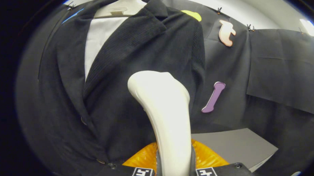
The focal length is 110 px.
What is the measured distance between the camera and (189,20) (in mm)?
208

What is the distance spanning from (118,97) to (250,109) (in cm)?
103.5

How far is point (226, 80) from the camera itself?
2.394ft

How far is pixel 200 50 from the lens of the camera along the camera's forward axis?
0.698 feet

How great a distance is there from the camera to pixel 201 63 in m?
0.207

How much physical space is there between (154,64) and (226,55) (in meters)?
0.751

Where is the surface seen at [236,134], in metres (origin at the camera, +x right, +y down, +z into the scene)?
(0.424, 0.283, 0.437)

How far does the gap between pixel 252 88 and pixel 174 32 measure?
0.865 meters

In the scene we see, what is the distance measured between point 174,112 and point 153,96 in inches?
1.18

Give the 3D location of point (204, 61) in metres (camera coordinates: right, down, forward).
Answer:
(0.098, -0.067, 0.215)

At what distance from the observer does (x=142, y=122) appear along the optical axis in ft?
0.603

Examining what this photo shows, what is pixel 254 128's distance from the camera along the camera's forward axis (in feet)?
2.005

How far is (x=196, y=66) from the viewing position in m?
0.201

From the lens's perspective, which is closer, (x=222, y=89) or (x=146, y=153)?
(x=146, y=153)

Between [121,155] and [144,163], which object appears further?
[121,155]

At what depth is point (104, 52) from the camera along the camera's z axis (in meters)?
0.152

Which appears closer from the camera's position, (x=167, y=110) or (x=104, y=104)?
(x=167, y=110)
